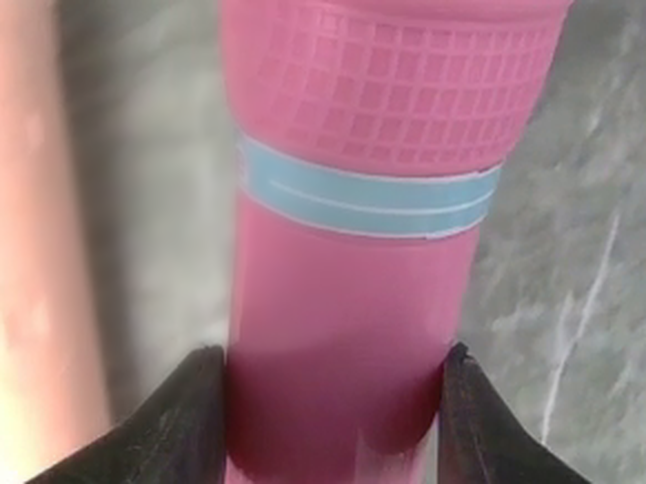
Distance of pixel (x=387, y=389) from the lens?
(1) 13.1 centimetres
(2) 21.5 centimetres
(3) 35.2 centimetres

(1) 13.1 centimetres

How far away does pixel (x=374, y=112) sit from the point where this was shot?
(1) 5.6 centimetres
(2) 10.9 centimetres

(2) 10.9 centimetres

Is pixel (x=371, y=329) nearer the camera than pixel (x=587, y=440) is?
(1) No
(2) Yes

(2) Yes

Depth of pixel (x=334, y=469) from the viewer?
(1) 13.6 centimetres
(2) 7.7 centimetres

(1) 13.6 centimetres

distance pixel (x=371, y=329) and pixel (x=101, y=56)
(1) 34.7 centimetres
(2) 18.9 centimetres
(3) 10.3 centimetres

(3) 10.3 centimetres

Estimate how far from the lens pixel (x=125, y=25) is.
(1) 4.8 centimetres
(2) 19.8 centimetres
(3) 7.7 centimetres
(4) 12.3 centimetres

(2) 19.8 centimetres

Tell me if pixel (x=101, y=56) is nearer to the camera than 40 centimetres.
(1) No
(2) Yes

(2) Yes

